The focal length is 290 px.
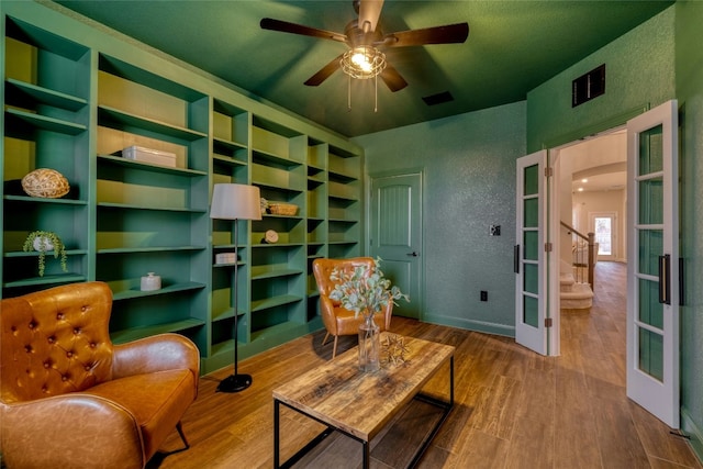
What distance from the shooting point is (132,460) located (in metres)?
1.10

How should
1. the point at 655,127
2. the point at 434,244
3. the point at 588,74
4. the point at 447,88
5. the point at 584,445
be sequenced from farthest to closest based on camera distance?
the point at 434,244, the point at 447,88, the point at 588,74, the point at 655,127, the point at 584,445

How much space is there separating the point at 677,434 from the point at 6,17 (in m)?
4.62

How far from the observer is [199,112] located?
2574 millimetres

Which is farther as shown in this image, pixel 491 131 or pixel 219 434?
pixel 491 131

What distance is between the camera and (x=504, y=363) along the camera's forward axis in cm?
271

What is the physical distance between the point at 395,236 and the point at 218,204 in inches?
105

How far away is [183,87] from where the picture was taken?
2381 millimetres

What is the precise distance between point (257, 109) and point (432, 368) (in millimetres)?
2792

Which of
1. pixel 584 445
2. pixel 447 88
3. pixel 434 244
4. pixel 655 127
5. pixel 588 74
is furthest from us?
pixel 434 244

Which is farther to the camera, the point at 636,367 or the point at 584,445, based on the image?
the point at 636,367

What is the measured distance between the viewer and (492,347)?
3.09 meters

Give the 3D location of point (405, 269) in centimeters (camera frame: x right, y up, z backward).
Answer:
(79, -51, -418)

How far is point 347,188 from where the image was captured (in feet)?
14.7

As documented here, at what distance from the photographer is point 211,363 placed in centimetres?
254

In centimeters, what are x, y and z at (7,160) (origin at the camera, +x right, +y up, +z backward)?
(-215, 46, -180)

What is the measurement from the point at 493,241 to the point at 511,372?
5.13ft

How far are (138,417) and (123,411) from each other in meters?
0.16

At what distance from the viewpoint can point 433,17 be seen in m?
2.02

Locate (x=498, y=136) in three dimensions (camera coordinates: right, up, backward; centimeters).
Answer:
(179, 119, -351)

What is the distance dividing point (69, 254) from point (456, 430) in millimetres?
2691

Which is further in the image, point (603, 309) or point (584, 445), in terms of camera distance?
point (603, 309)

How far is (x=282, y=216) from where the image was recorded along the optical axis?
3.26 m
